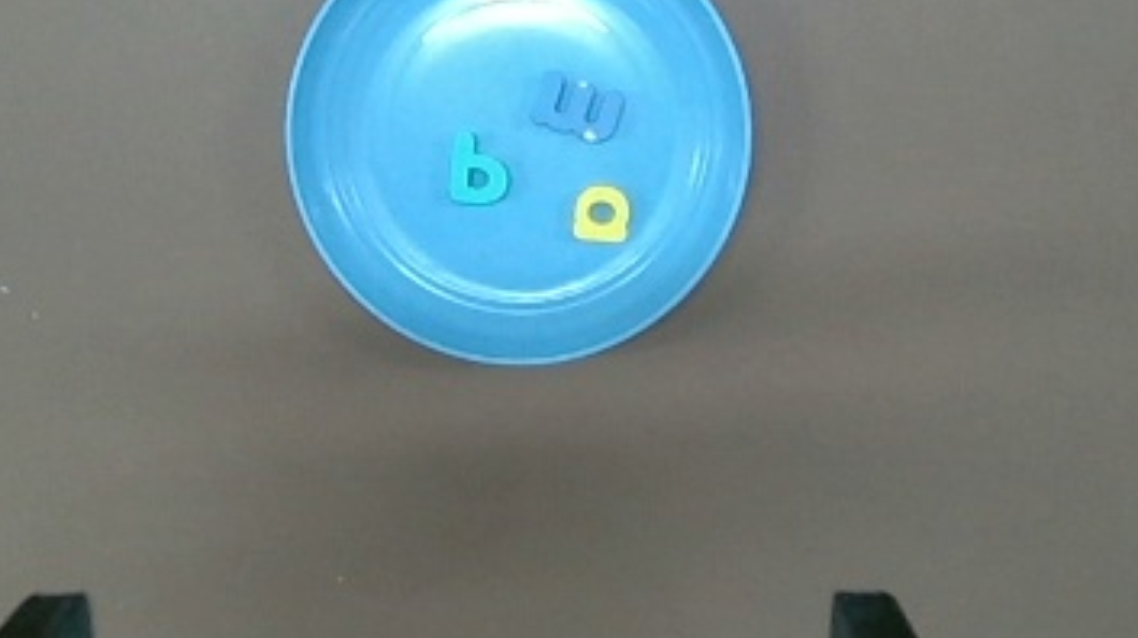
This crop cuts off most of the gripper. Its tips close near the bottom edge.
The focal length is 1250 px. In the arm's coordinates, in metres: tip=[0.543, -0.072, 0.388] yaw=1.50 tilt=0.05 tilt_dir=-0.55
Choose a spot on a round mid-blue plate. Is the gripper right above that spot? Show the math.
Round mid-blue plate: pixel (517, 117)
Going straight down, the gripper lands at: (541, 176)
Gap right in the image ≈ -0.010 m
Gap up in the image ≈ 0.026 m
Image right, in the arm's axes = (cos(yaw), sin(yaw)) = (cos(1.50), sin(1.50)) = (0.071, 0.997)
Image up, in the arm's axes = (-sin(yaw), cos(yaw)) = (-0.997, 0.071)
Move = gap right · image right + gap up · image up = -0.010 · (0.071, 0.997) + 0.026 · (-0.997, 0.071) = (-0.027, -0.008) m
Target = tip + move = (0.543, -0.072) + (-0.027, -0.008) = (0.516, -0.080) m
Length of the move = √((-0.027)² + (-0.008)²) = 0.028 m
Lined up (within 0.02 m)? 0.028 ≥ 0.02, so no
